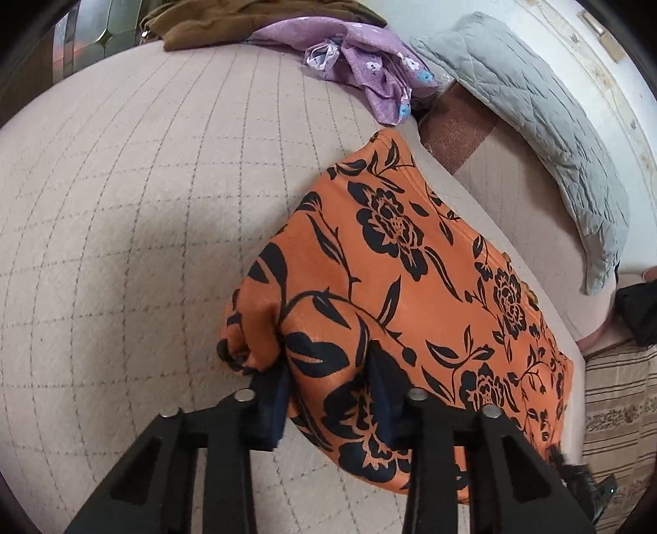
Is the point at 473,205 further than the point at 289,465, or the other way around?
the point at 473,205

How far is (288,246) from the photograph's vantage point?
0.103m

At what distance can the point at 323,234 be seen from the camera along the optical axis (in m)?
0.121

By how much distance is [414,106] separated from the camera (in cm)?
37.7

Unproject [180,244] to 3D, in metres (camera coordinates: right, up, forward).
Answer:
(-0.086, 0.022, 0.128)

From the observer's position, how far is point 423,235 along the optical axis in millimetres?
186

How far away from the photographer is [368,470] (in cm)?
8.5

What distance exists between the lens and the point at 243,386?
0.115m

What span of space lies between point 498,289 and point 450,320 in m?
0.113

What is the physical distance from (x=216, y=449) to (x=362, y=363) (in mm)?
62

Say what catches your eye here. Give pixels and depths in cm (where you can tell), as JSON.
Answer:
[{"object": "quilted beige bed cover", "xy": [144, 205], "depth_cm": 12.5}, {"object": "grey quilted pillow", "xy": [546, 134]}, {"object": "orange floral garment", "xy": [410, 263], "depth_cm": 16.1}, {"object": "purple flowered garment", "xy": [369, 69], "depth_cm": 25.6}]

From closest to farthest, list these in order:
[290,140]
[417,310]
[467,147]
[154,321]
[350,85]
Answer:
[154,321]
[417,310]
[290,140]
[350,85]
[467,147]

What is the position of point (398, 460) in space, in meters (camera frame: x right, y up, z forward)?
(0.032, -0.080, 0.089)

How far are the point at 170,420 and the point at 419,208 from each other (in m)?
0.223

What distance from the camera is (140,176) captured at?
0.130 m

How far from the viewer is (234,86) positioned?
21.5 centimetres

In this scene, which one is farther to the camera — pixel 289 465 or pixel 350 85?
pixel 350 85
